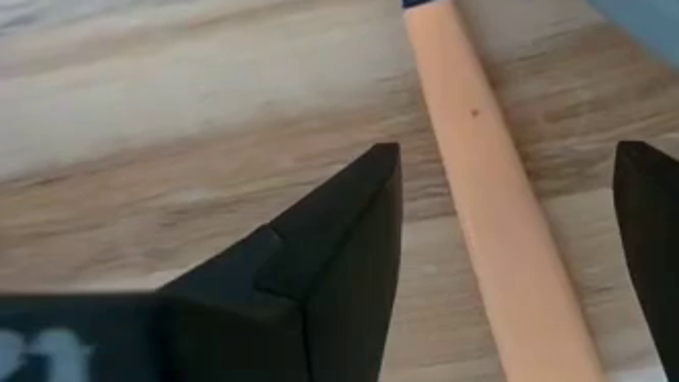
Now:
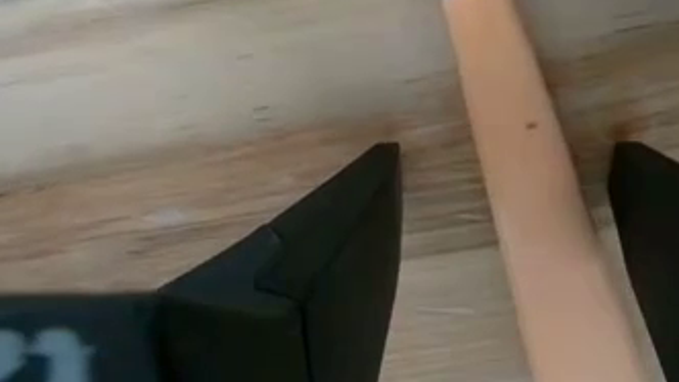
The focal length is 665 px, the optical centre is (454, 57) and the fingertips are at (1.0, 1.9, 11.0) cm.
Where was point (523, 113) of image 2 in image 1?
[468, 104]
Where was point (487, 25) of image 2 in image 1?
[439, 34]
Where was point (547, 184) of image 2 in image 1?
[493, 164]
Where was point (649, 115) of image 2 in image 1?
[580, 103]
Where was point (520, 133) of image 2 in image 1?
[468, 121]
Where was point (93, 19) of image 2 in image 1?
[133, 35]
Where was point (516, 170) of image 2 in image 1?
[466, 149]
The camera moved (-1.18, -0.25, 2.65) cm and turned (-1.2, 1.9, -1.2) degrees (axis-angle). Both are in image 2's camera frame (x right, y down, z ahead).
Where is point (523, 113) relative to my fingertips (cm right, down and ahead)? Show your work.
Same point in image 1: (468, 104)
Lens distortion: small
With the camera's turn undone = (468, 104) rotated by (1.2, -1.9, 1.2) degrees = (445, 90)
Shift in x = 445 - 523 = -78 px
Pixels from centre = 445 - 454 = -9 px
Depth = (focal length * move right - pixels from centre * move ahead) / shift = (665 * (-1.18) - (-9) * 2.65) / (-78) = (-784.7 - (-23.85)) / (-78) = -760.85 / (-78) = 9.8 cm
Right of the camera = (x - centre x) * depth / focal length = (523 - 454) * 9.8 / 665 = 1.0 cm
Down from the camera = (y - centre y) * depth / focal length = (113 - 57) * 9.8 / 665 = 0.8 cm
From the fingertips = (right, down, depth) - fingertips = (1.0, 0.8, 9.8) - (1.0, 1.9, 11.0) = (0.0, -1.1, -1.2) cm
Between the fingers? maybe
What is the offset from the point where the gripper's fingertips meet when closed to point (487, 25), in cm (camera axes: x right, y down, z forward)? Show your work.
Same point in image 1: (439, 34)
Lens distortion: small
With the camera's turn undone = (439, 34) rotated by (1.2, -1.9, 1.2) degrees = (418, 19)
Shift in x = 418 - 487 = -69 px
Pixels from centre = 418 - 454 = -36 px
Depth = (focal length * move right - pixels from centre * move ahead) / shift = (665 * (-1.18) - (-36) * 2.65) / (-69) = (-784.7 - (-95.4)) / (-69) = -689.3 / (-69) = 10.0 cm
Right of the camera = (x - centre x) * depth / focal length = (487 - 454) * 10.0 / 665 = 0.5 cm
Down from the camera = (y - centre y) * depth / focal length = (25 - 57) * 10.0 / 665 = -0.5 cm
From the fingertips = (right, down, depth) - fingertips = (0.5, -0.5, 10.0) - (1.0, 1.9, 11.0) = (-0.5, -2.4, -1.0) cm
Between the fingers? no
